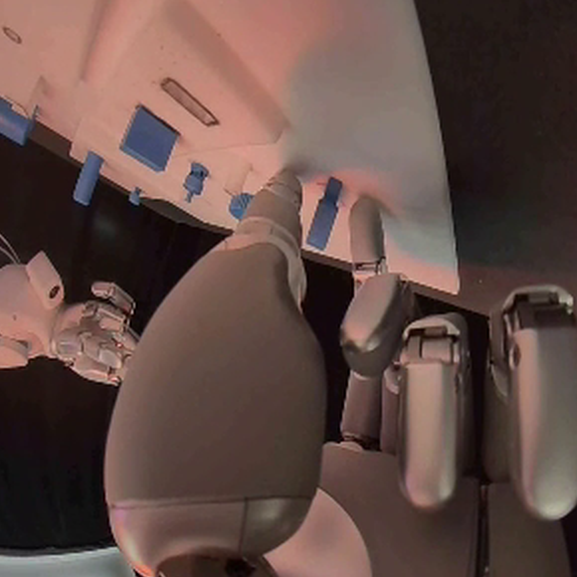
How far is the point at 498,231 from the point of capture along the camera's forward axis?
0.092m

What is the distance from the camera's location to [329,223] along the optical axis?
4.47 inches

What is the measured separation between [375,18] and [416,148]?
41mm

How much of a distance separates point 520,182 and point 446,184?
0.090ft

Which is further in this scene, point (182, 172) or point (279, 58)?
point (182, 172)

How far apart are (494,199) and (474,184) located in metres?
0.011

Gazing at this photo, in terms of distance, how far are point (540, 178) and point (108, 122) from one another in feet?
0.705

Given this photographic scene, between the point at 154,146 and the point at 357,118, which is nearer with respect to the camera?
the point at 357,118

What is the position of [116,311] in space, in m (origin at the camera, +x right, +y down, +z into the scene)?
(-0.223, 0.023, 0.311)

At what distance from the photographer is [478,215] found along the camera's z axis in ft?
0.297

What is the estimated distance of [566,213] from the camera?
5.9 cm

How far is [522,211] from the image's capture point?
73 mm

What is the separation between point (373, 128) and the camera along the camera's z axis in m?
0.078

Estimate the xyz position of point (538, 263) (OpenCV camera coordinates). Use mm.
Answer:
(119, -10, 92)

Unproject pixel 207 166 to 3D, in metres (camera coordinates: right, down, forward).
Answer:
(-0.055, -0.065, 0.170)

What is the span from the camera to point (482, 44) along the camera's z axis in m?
0.038

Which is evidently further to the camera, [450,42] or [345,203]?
[345,203]

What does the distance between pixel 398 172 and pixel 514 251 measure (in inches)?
2.70

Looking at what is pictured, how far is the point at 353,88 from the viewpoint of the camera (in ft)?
0.219

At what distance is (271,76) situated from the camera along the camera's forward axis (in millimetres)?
74

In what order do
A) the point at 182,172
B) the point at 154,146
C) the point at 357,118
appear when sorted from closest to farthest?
the point at 357,118
the point at 154,146
the point at 182,172

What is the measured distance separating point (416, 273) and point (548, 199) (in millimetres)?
129

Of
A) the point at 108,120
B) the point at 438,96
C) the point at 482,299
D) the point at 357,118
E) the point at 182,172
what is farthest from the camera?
the point at 182,172
